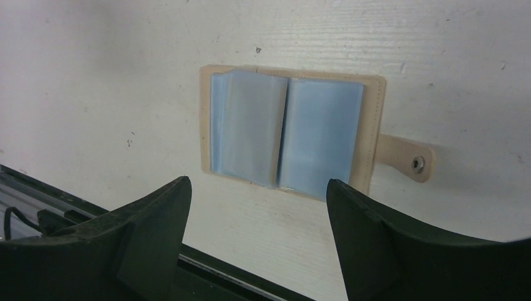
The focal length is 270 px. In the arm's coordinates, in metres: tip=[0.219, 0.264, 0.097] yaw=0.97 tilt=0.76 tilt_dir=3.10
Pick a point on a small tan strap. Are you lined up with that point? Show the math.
Small tan strap: pixel (401, 156)
Going straight down, the gripper lands at: (305, 150)
Error right in the image ≈ 0.070 m
Error up in the image ≈ 0.006 m (measured parallel to the ground, though from here the point appears below the landing spot)
Image right, in the arm's axes = (cos(yaw), sin(yaw)) = (cos(0.97), sin(0.97)) = (0.565, 0.825)
Image up, in the arm's axes = (-sin(yaw), cos(yaw)) = (-0.825, 0.565)
Move = error right * image right + error up * image up = 0.070 * (0.565, 0.825) + 0.006 * (-0.825, 0.565) = (0.035, 0.061) m
Target = tip + move = (0.219, 0.264) + (0.035, 0.061) = (0.254, 0.325) m
Distance to move = sqrt(0.035^2 + 0.061^2) = 0.070 m
Lined up (within 0.02 m)? 0.070 >= 0.02, so no
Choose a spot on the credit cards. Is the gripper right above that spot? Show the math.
Credit cards: pixel (319, 134)
Going straight down, the gripper lands at: (305, 150)
Error right in the image ≈ 0.011 m
Error up in the image ≈ 0.014 m
Image right, in the arm's axes = (cos(yaw), sin(yaw)) = (cos(0.97), sin(0.97)) = (0.565, 0.825)
Image up, in the arm's axes = (-sin(yaw), cos(yaw)) = (-0.825, 0.565)
Move = error right * image right + error up * image up = 0.011 * (0.565, 0.825) + 0.014 * (-0.825, 0.565) = (-0.005, 0.017) m
Target = tip + move = (0.219, 0.264) + (-0.005, 0.017) = (0.214, 0.281) m
Distance to move = sqrt((-0.005)^2 + 0.017^2) = 0.018 m
Lined up (within 0.02 m)? 0.018 < 0.02, so yes
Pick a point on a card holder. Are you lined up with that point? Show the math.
Card holder: pixel (373, 120)
Going straight down, the gripper lands at: (305, 150)
Error right in the image ≈ 0.050 m
Error up in the image ≈ 0.027 m
Image right, in the arm's axes = (cos(yaw), sin(yaw)) = (cos(0.97), sin(0.97)) = (0.565, 0.825)
Image up, in the arm's axes = (-sin(yaw), cos(yaw)) = (-0.825, 0.565)
Move = error right * image right + error up * image up = 0.050 * (0.565, 0.825) + 0.027 * (-0.825, 0.565) = (0.006, 0.057) m
Target = tip + move = (0.219, 0.264) + (0.006, 0.057) = (0.225, 0.321) m
Distance to move = sqrt(0.006^2 + 0.057^2) = 0.057 m
Lined up (within 0.02 m)? 0.057 >= 0.02, so no
